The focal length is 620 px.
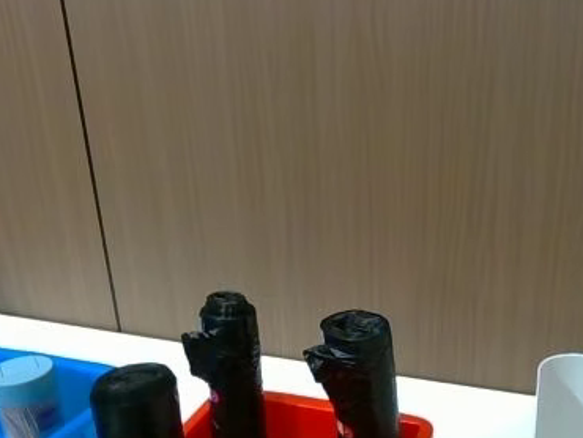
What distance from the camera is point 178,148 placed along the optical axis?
674 mm

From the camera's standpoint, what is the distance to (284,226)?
64.7 centimetres

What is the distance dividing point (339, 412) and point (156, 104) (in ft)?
1.319

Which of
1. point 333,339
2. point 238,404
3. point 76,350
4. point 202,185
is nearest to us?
point 333,339

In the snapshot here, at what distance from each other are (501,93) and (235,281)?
34.1cm

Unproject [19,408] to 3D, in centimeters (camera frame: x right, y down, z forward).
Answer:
(-21.4, 15.1, 50.4)

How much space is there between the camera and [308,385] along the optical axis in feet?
2.083

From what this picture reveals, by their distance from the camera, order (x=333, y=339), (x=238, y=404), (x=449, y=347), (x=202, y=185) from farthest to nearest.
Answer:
1. (x=202, y=185)
2. (x=449, y=347)
3. (x=238, y=404)
4. (x=333, y=339)

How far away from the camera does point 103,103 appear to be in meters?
0.696

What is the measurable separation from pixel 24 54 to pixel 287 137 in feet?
1.017

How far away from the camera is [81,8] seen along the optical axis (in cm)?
67.4

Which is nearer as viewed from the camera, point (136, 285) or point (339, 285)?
point (339, 285)

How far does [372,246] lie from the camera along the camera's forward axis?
2.012 ft

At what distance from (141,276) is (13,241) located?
18.1 centimetres

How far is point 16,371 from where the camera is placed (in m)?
0.518

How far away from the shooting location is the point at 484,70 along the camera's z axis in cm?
52.7

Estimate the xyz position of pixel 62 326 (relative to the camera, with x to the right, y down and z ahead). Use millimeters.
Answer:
(-284, 136, 800)

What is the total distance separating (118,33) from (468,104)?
35.9cm

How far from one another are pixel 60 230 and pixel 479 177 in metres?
0.493

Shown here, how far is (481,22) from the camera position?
1.702 ft

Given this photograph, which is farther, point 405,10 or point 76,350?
point 76,350

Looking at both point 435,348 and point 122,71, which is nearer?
point 435,348

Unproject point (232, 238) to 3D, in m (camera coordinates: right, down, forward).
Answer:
(-0.061, 0.022, 0.677)
